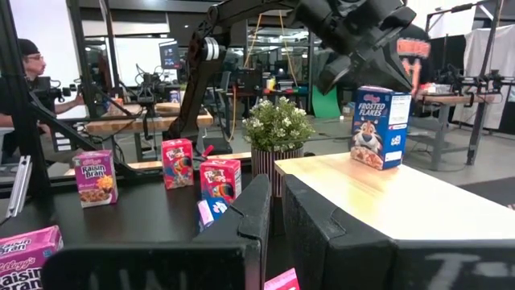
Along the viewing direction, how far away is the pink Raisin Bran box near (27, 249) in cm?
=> The pink Raisin Bran box near (27, 249) sits 26.8 cm from the camera.
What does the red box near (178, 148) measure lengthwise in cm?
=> In real life, the red box near (178, 148) is about 12.7 cm long.
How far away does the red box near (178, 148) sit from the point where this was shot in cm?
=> Seen from the camera, the red box near (178, 148) lies at a depth of 68.7 cm.
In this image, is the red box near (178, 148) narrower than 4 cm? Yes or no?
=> no
